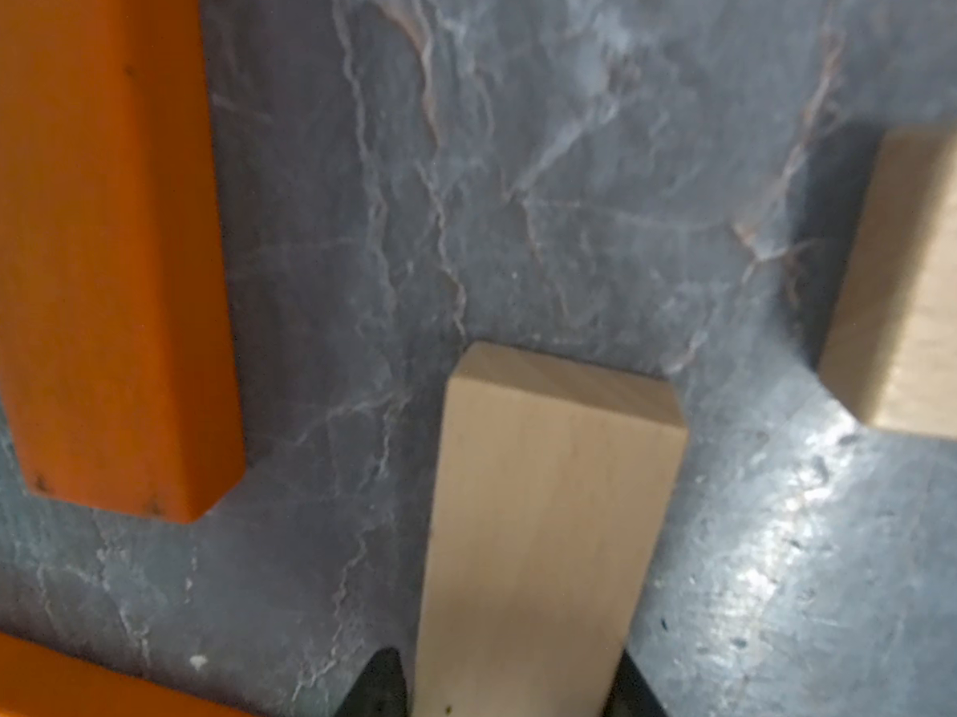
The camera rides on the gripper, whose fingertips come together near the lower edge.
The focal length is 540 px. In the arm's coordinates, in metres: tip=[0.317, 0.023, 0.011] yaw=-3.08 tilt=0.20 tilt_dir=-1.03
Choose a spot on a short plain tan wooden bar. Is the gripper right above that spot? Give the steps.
Short plain tan wooden bar: pixel (548, 518)
Where the gripper would land: (508, 690)
Offset right in the image ≈ 0.006 m
Offset up in the image ≈ 0.039 m
Image right, in the arm's axes = (cos(yaw), sin(yaw)) = (cos(-3.08), sin(-3.08)) = (-0.998, -0.062)
Image up, in the arm's axes = (-sin(yaw), cos(yaw)) = (0.062, -0.998)
Move = offset right * image right + offset up * image up = 0.006 * (-0.998, -0.062) + 0.039 * (0.062, -0.998) = (-0.004, -0.039) m
Target = tip + move = (0.317, 0.023) + (-0.004, -0.039) = (0.313, -0.016) m
Length of the move = sqrt((-0.004)^2 + (-0.039)^2) = 0.039 m
Lined up (within 0.02 m)? 0.039 >= 0.02, so no
